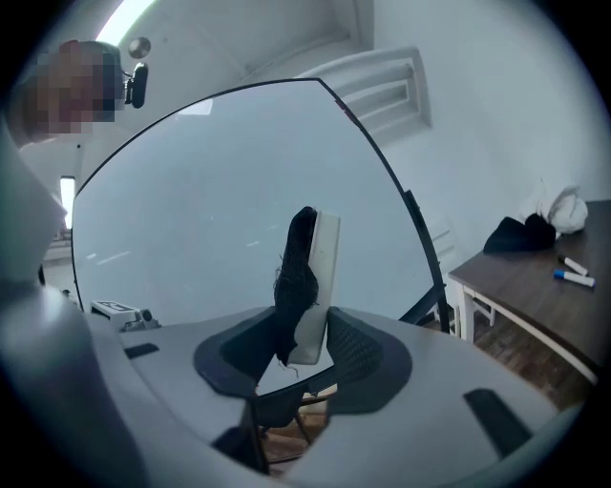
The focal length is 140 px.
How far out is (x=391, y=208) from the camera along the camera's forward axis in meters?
0.377

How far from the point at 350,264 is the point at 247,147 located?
39.8cm

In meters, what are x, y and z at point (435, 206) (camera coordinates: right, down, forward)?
(1.040, -0.276, 0.916)

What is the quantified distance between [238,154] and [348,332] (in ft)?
1.359

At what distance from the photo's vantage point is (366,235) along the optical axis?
352mm

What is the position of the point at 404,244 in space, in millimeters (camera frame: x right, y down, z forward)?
(281, 11, 369)

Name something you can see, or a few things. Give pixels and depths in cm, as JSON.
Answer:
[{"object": "eraser", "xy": [310, 285], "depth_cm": 10.1}]

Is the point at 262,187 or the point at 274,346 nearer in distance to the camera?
the point at 274,346

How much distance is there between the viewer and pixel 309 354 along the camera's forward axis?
96 millimetres

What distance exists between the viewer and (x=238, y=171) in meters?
0.311

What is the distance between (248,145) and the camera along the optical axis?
1.060 feet

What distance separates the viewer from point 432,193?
3.018ft

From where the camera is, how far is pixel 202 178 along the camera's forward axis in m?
0.291

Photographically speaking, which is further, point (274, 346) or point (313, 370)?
point (313, 370)

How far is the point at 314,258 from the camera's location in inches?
4.15

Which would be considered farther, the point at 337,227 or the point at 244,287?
the point at 244,287

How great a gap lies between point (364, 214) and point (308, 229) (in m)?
0.295

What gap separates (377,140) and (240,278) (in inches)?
56.22
